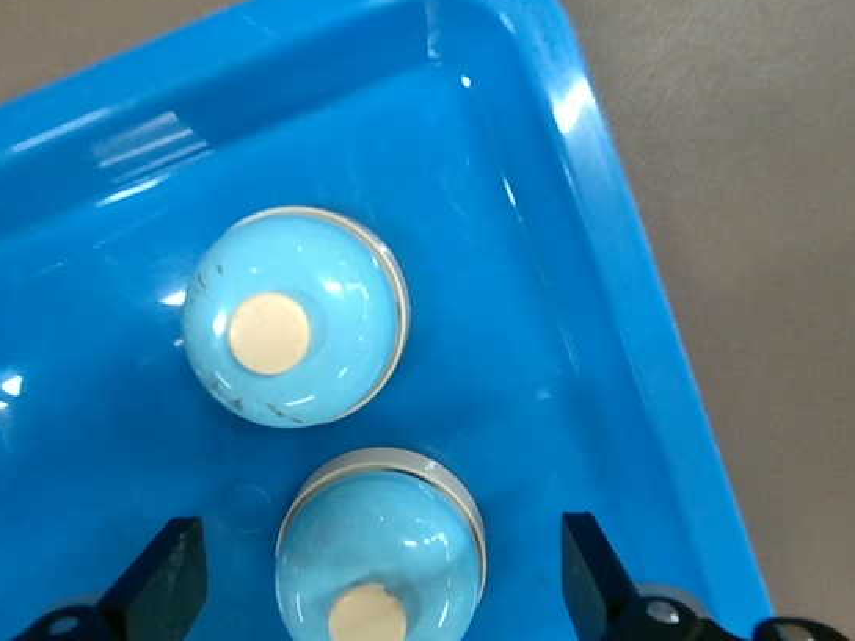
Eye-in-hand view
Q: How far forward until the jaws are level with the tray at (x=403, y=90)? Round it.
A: About 3 centimeters, forward only.
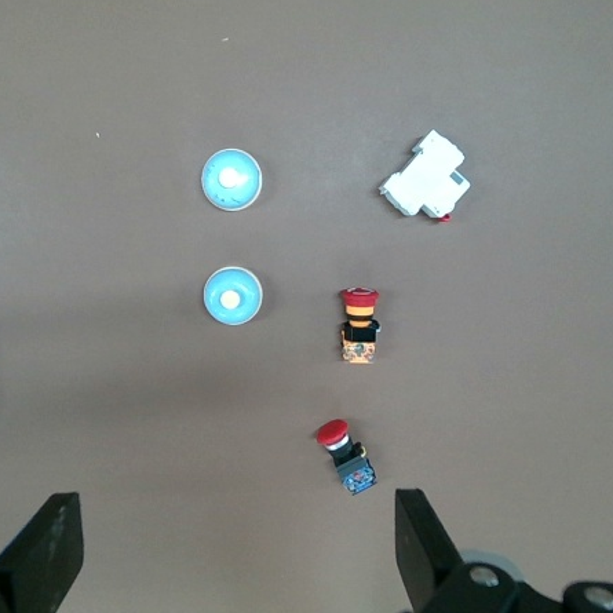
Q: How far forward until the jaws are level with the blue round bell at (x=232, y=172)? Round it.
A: About 39 centimeters, forward only.
